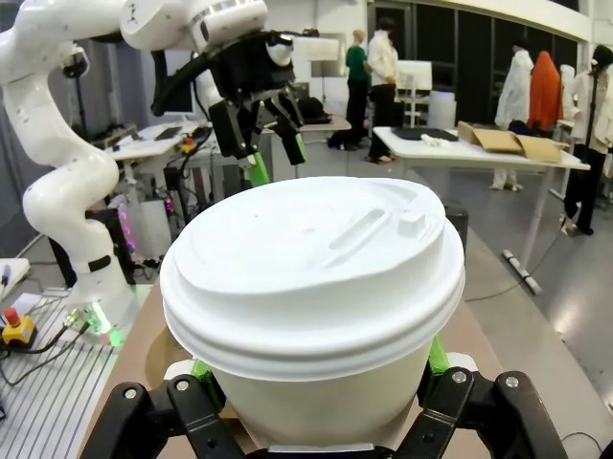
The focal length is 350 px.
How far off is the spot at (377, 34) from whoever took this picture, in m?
Around 3.66 m.
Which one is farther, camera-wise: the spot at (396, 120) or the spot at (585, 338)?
The spot at (396, 120).
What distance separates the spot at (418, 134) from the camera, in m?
Around 1.72 m.
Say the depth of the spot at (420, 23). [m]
Around 5.34 m.
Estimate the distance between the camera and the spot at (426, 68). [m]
Around 4.47 m.
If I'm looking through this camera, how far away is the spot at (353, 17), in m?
Around 5.35 m.
